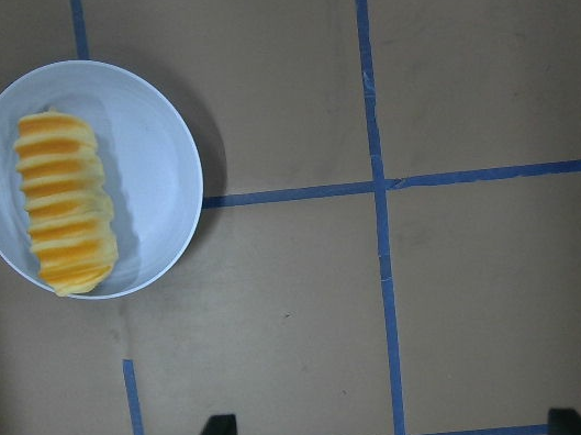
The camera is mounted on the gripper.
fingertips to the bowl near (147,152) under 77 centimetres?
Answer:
Yep
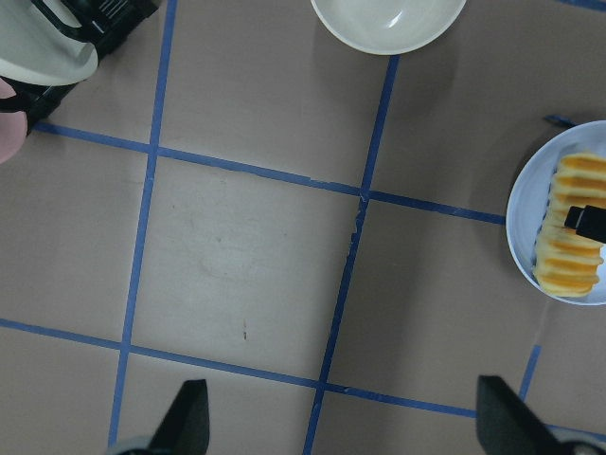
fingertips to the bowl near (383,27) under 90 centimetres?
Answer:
Yep
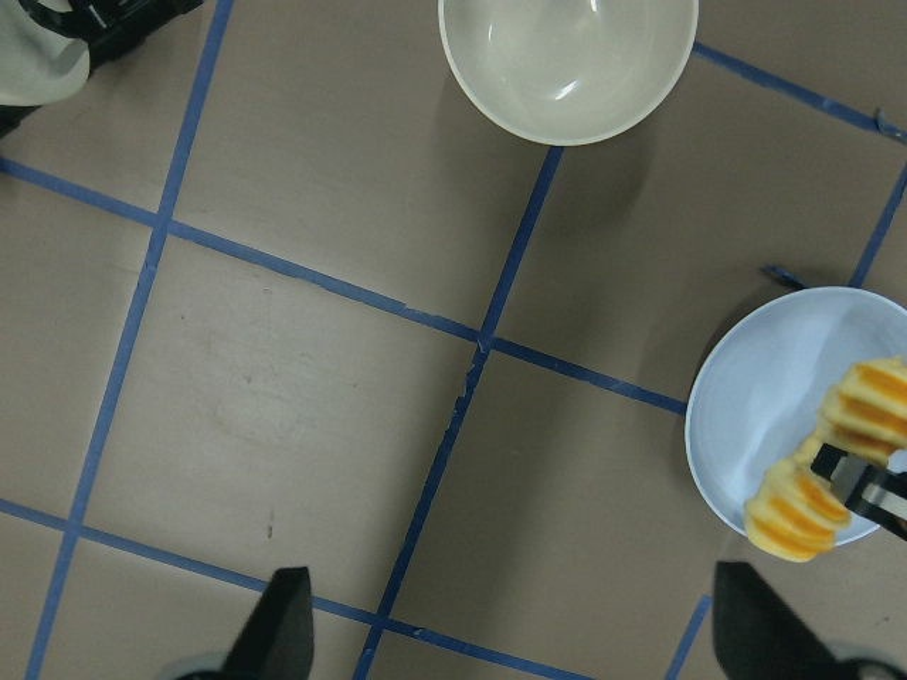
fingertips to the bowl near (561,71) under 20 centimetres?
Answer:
Nope
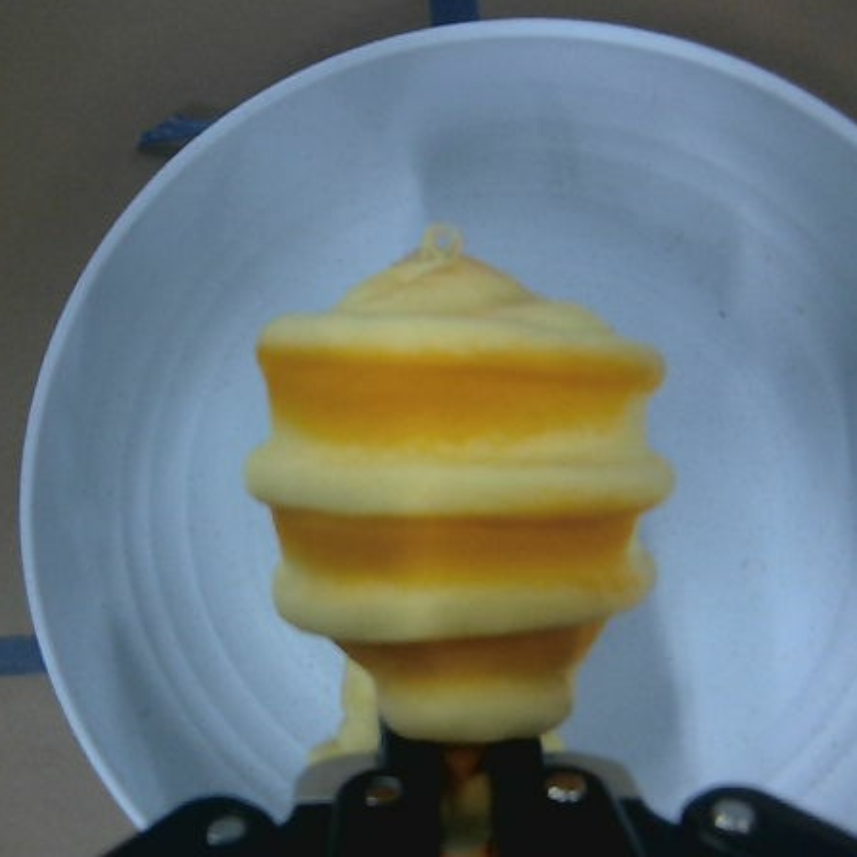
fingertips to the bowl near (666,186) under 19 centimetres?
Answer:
Yep
